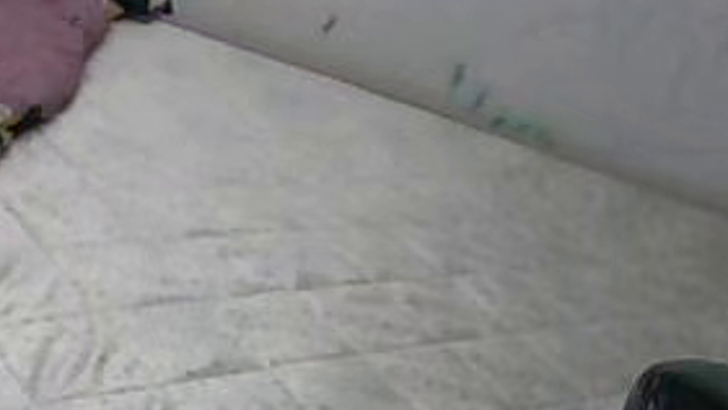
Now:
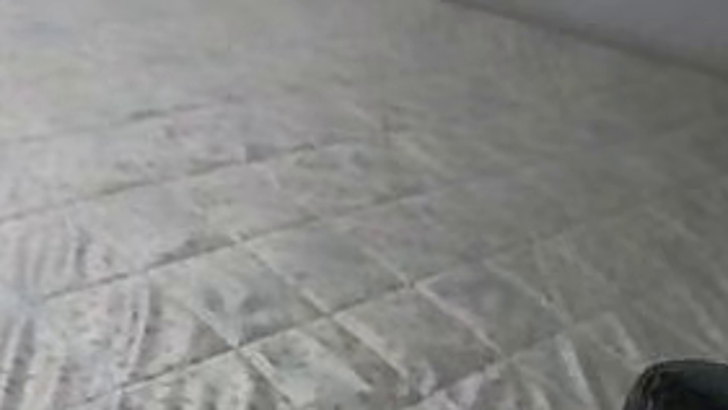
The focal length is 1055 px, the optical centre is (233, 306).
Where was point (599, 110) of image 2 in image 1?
[687, 274]
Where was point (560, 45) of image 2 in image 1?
[657, 205]
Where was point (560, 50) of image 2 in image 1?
[655, 210]
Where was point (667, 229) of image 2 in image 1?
out of view
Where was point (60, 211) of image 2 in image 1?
[92, 317]
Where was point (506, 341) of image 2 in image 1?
out of view
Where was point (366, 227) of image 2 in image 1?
[406, 366]
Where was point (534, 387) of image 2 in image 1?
out of view
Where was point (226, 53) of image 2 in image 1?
[299, 182]
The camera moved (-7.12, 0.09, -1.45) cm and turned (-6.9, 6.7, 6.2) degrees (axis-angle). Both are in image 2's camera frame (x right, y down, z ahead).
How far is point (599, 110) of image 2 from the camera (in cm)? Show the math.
Match in image 1: (687, 274)
Lens distortion: small
With the camera's turn undone = (687, 274) rotated by (6.9, -6.7, -6.2) degrees = (540, 109)
Disparity in x = 540 - 599 = -59 px
Pixels from centre = 540 - 233 = 307 px
Depth = (focal length × move right - pixels from centre × move ahead) / disparity = (1055 × (-7.12) - 307 × (-1.45)) / (-59) = (-7511.6 - (-445.15)) / (-59) = -7066.45 / (-59) = 119.8 cm
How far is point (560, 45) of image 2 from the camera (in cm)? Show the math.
Match in image 1: (657, 205)
Lens distortion: small
With the camera's turn undone = (657, 205) rotated by (6.9, -6.7, -6.2) degrees = (507, 43)
Disparity in x = 507 - 560 = -53 px
Pixels from centre = 507 - 233 = 274 px
Depth = (focal length × move right - pixels from centre × move ahead) / disparity = (1055 × (-7.12) - 274 × (-1.45)) / (-53) = (-7511.6 - (-397.3)) / (-53) = -7114.3 / (-53) = 134.2 cm
